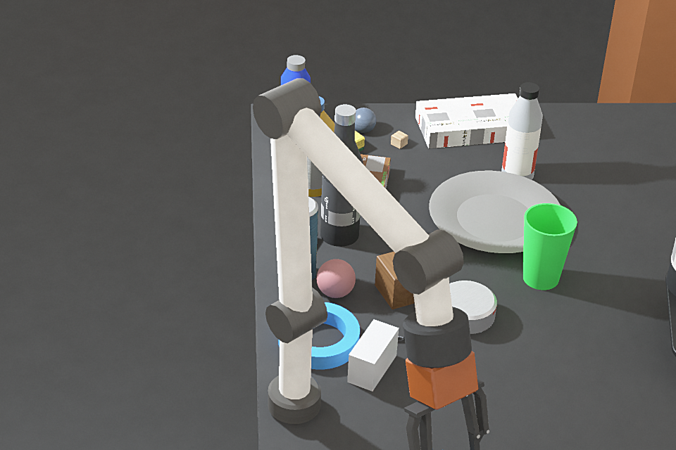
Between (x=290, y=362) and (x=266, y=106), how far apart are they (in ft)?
1.259

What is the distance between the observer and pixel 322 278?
2096mm

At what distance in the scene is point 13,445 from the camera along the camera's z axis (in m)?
2.827

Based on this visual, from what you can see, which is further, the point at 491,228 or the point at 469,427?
the point at 491,228

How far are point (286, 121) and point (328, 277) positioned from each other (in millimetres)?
491

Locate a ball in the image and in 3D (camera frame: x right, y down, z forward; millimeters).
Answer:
(336,278), at (-3, 77, 2088)

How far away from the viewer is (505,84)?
3905mm

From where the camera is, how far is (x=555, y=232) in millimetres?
2155

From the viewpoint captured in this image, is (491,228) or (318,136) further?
(491,228)

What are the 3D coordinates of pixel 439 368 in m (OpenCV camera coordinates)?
(0.114, 0.162, 1.632)

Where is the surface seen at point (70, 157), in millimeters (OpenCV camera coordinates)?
(-658, -167, 3575)

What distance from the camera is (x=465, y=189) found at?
7.637 feet

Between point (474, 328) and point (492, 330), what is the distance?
3.5cm

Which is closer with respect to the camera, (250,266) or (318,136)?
(318,136)

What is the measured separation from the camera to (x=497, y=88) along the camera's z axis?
153.13 inches

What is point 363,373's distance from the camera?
1.965 metres

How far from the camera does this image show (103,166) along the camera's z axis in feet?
11.648

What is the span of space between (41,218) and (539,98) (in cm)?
135.4

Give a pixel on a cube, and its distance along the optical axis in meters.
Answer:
(399, 139), 2.414 meters
